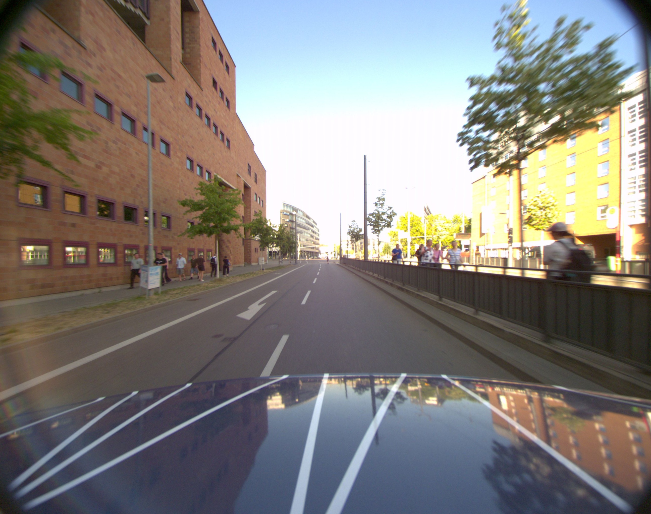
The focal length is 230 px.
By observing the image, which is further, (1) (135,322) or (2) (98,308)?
(2) (98,308)

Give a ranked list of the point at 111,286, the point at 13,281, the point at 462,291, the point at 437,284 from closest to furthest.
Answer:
the point at 462,291, the point at 437,284, the point at 13,281, the point at 111,286

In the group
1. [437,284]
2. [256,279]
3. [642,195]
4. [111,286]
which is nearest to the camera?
[437,284]

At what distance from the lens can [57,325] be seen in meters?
5.86

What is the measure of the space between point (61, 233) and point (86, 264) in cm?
139

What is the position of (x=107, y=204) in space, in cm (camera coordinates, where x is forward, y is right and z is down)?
(1005, -962, -241)

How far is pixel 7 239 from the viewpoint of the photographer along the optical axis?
695cm

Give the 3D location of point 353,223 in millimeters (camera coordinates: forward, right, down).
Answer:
(27871, 3295, -4342)

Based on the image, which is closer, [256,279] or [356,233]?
[256,279]

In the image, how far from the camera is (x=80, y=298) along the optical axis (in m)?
8.97

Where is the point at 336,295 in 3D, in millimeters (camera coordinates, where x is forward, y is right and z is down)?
(9625, 391, 1519)

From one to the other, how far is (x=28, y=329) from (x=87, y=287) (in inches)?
179

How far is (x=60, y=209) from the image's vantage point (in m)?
8.32

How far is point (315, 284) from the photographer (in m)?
13.6

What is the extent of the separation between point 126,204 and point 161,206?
2299mm

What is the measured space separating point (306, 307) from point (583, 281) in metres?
6.28

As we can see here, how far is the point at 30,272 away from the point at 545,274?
13.3m

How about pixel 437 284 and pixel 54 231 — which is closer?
pixel 437 284

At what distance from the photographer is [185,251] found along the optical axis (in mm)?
15376

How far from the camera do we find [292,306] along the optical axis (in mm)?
7851

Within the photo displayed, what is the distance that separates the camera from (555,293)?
9.36 ft

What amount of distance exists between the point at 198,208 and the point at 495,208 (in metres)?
55.8

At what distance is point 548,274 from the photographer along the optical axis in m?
3.02
